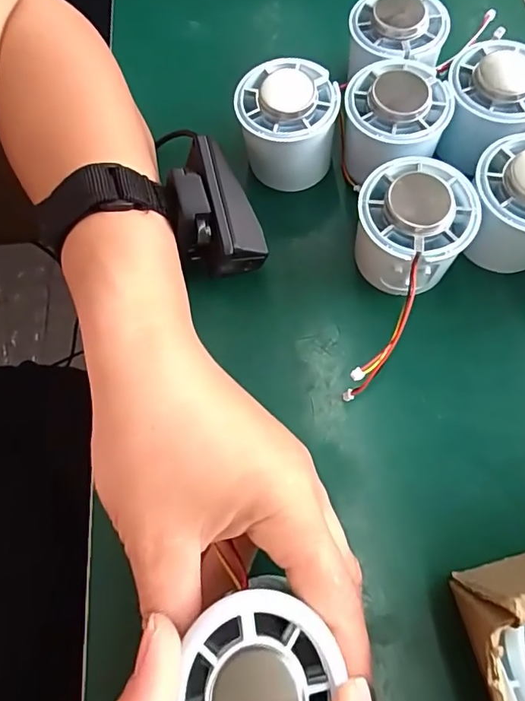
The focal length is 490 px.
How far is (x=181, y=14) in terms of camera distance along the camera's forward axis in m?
0.319

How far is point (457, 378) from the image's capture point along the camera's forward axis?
0.250m

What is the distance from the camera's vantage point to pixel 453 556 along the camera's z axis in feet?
0.755

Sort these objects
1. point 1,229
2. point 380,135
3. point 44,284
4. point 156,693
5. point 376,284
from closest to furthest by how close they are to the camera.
point 156,693, point 380,135, point 376,284, point 1,229, point 44,284

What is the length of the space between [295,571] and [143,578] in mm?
53

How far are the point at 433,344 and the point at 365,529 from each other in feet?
0.310

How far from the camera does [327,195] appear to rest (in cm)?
28.1

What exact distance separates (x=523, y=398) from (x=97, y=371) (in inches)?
7.92

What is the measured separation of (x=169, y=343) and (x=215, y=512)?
0.062 metres

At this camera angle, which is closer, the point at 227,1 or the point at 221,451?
the point at 221,451

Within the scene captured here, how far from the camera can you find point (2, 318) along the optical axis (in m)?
1.058

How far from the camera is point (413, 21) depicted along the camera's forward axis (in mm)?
236

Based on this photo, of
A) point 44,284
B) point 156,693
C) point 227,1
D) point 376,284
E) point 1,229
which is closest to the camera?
point 156,693

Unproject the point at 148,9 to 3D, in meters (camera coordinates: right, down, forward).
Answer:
(-0.082, -0.245, 0.316)

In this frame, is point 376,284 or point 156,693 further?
point 376,284

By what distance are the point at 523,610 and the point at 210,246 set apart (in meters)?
0.179

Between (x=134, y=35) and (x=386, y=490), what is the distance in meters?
0.335

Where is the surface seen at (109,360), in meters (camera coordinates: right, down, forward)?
(-0.056, 0.002, 0.185)

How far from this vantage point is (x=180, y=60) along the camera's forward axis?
1.094ft

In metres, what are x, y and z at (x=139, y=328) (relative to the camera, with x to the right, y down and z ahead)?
(-0.047, -0.010, 0.191)

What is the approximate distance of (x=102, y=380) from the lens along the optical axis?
18.5cm

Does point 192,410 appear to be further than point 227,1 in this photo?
No

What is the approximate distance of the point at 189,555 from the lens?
18.5 cm
